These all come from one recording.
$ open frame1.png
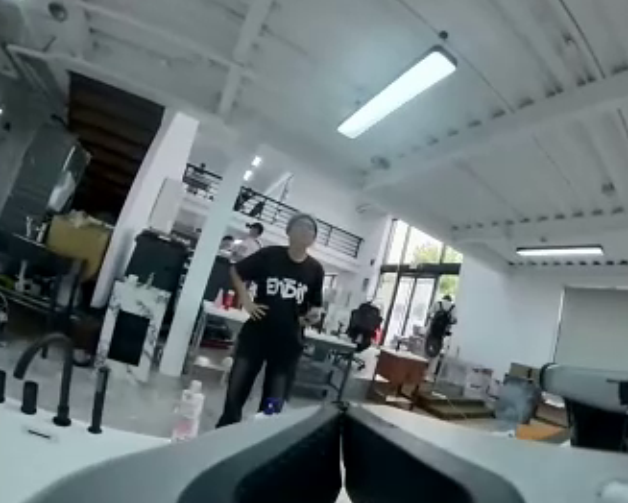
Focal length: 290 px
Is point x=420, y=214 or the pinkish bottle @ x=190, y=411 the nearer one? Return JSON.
{"result": "pinkish bottle @ x=190, y=411"}
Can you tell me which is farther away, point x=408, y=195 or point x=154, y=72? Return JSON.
{"result": "point x=408, y=195"}
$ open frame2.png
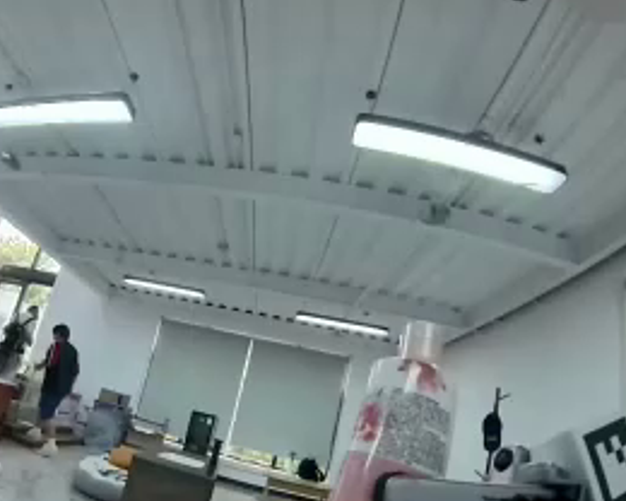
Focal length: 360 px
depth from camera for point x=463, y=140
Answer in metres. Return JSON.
{"result_m": 1.94}
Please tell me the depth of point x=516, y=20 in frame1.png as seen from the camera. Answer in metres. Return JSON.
{"result_m": 1.21}
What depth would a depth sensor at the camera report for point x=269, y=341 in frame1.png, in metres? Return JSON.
{"result_m": 1.74}
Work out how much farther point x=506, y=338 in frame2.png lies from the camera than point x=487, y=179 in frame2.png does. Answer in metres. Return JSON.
{"result_m": 1.48}
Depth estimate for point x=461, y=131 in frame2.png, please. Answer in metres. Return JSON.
{"result_m": 2.33}
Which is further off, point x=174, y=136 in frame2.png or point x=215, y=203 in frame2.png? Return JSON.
{"result": "point x=215, y=203 in frame2.png"}
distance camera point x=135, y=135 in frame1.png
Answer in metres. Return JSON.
{"result_m": 3.40}
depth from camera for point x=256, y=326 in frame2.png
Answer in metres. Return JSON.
{"result_m": 5.71}
